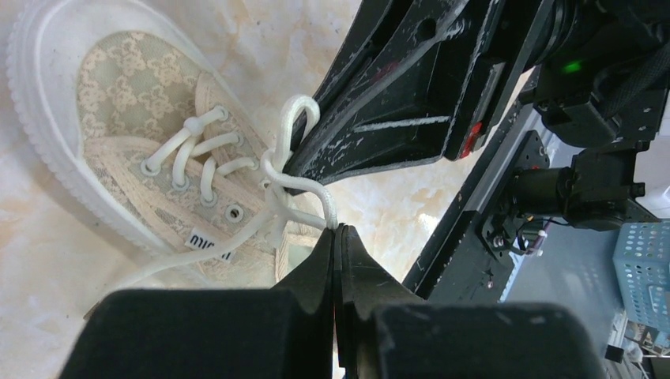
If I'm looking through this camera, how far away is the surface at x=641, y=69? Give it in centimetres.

18.5 centimetres.

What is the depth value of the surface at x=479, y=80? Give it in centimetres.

14.4 centimetres.

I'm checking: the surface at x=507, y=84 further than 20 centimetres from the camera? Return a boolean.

False

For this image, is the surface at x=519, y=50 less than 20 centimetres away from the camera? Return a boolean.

True

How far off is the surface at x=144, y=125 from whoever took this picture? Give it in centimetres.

17.9 centimetres.

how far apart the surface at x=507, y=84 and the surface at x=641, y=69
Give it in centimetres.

10.2 centimetres.

